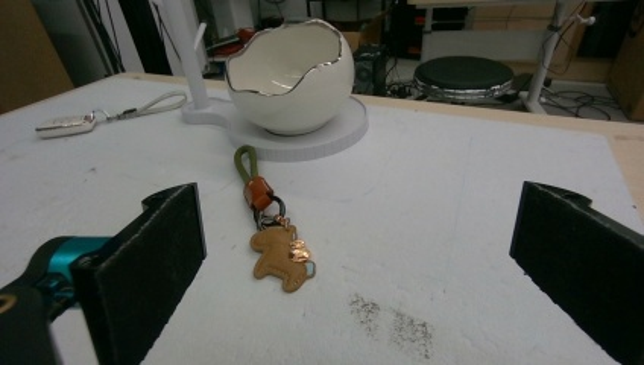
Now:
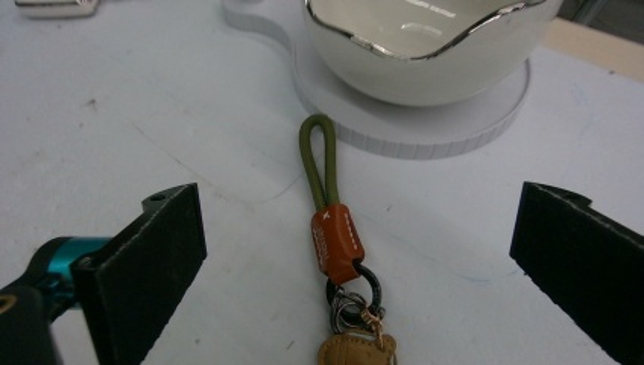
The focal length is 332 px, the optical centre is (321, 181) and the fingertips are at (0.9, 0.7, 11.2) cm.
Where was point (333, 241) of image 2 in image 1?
[255, 189]
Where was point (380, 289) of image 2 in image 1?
[284, 206]
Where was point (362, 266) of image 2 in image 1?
[273, 196]
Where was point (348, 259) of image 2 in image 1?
[264, 193]
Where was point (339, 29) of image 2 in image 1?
[248, 90]
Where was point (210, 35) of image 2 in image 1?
[174, 129]
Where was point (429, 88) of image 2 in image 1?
[301, 112]
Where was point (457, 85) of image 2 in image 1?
[318, 108]
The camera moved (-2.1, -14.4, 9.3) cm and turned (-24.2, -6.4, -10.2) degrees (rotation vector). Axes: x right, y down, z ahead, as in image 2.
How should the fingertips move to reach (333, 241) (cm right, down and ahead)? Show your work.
In image 1: (255, 189)
Lens distortion: small
With the camera's turn undone = (255, 189) rotated by (24.2, 6.4, 10.2) degrees = (302, 33)
Shift in y = 33 - 241 = -208 px
Pixels from centre = 33 - 181 = -148 px
Depth = (focal length · move down - pixels from centre · move ahead) / shift = (332 · (-14.4) - (-148) · 9.3) / (-208) = (-4780.8 - (-1376.4)) / (-208) = -3404.4 / (-208) = 16.4 cm
Right of the camera = (x - centre x) · depth / focal length = (333 - 321) · 16.4 / 332 = 0.6 cm
Down from the camera = (y - centre y) · depth / focal length = (241 - 181) · 16.4 / 332 = 3.0 cm
Offset = (right, down, depth) - fingertips = (0.6, 3.0, 16.4) - (0.9, 0.7, 11.2) = (-0.3, 2.3, 5.2) cm
Would the fingertips close on that exact spot? no
